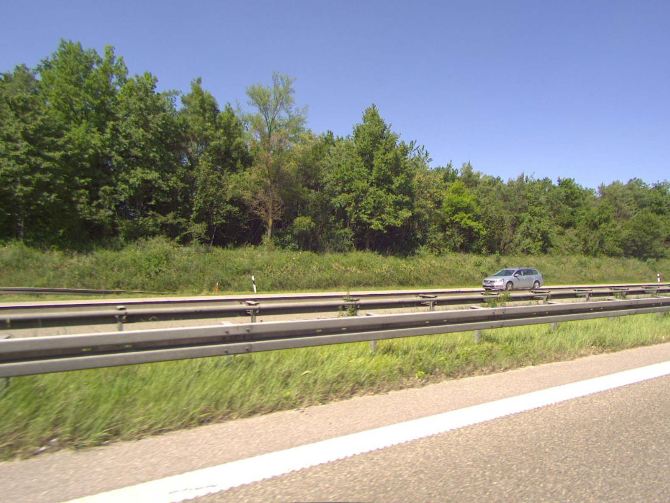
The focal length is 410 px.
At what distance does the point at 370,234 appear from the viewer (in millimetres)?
41327

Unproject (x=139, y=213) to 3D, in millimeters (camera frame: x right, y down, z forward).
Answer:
(-14384, -2713, 30235)

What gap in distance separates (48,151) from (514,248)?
149 feet

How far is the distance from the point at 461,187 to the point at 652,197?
51750 mm

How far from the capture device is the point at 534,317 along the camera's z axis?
6701 mm

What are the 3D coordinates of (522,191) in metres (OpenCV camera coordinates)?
(24.09, -7.36, 53.05)

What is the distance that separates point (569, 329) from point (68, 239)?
2890cm

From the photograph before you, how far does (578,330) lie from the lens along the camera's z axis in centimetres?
706

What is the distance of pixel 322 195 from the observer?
37.1 metres

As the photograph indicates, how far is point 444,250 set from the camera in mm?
42779

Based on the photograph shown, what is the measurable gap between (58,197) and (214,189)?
9966 millimetres

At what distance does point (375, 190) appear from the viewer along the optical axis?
35.4 meters

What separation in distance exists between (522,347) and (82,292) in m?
20.6

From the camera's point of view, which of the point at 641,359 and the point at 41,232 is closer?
the point at 641,359

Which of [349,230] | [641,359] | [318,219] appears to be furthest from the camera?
[349,230]

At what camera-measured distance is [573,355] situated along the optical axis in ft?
20.3

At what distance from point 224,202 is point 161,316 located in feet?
95.6

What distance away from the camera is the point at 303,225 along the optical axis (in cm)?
3280

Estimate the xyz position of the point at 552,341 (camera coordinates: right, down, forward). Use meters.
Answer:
(3.39, 1.35, 6.43)

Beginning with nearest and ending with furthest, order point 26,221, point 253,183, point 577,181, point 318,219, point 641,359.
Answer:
1. point 641,359
2. point 26,221
3. point 253,183
4. point 318,219
5. point 577,181

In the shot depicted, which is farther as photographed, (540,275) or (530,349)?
(540,275)

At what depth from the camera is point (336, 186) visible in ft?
126

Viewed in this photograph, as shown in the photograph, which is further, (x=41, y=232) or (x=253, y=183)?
(x=253, y=183)
